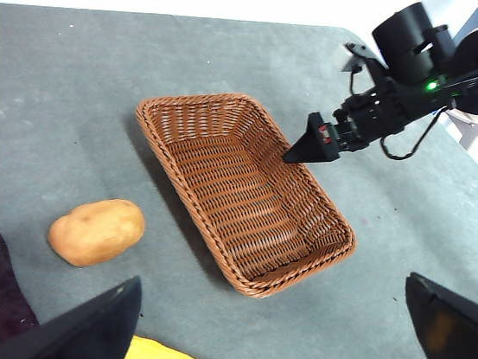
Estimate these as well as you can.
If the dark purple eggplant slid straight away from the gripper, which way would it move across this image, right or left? left
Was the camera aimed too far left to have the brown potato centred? no
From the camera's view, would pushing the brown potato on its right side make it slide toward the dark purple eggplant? yes
